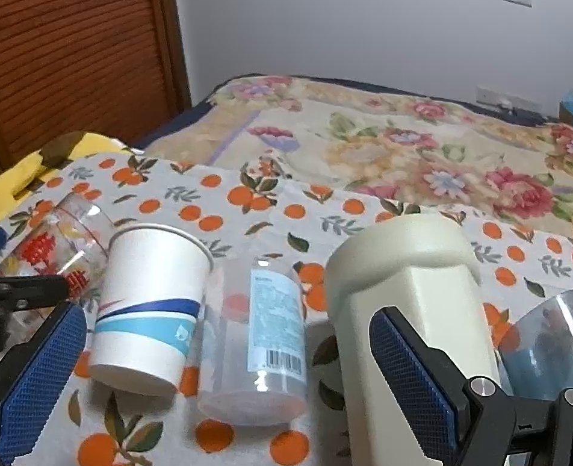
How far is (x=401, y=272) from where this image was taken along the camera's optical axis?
0.535 feet

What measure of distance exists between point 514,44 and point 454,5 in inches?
15.56

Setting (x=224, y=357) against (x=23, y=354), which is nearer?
(x=23, y=354)

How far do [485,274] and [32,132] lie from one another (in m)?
0.881

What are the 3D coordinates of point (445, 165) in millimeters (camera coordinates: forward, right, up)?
(880, 413, 162)

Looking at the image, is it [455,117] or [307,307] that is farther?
[455,117]

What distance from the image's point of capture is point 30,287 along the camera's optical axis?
15.8 centimetres

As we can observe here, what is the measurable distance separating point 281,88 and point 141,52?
480 millimetres

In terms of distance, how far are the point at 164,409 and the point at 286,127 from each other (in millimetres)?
889

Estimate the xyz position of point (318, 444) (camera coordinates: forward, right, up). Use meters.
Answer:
(0.178, 0.021, -0.114)

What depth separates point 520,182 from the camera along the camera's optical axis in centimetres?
83.3

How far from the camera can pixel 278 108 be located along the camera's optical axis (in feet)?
3.560

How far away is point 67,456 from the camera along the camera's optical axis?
15.6 centimetres

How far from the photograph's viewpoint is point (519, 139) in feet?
3.260

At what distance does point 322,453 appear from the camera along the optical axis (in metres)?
0.174

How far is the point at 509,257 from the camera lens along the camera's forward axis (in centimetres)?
27.8

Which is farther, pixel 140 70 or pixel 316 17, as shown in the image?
pixel 316 17

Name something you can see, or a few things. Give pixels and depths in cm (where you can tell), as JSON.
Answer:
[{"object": "cream mug", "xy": [448, 315], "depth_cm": 14.8}, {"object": "grey translucent cup", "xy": [563, 357]}, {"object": "clear plastic cup", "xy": [256, 345]}]
